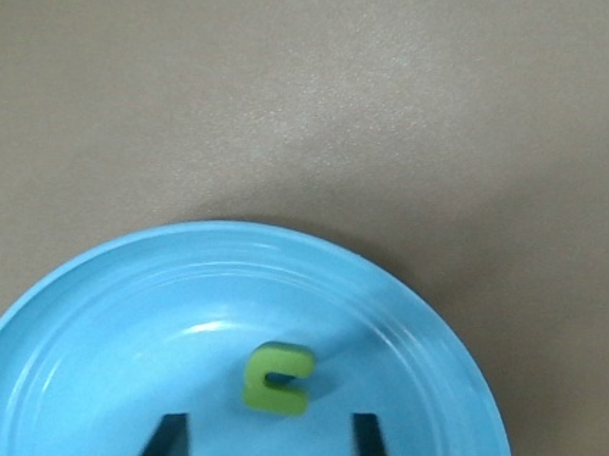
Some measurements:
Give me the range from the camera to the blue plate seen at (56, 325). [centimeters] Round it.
20
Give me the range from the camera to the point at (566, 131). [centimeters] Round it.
20
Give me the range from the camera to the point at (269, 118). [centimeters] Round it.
20
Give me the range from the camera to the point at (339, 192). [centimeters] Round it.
20
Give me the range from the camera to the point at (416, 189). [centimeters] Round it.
20
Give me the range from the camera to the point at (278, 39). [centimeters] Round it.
20
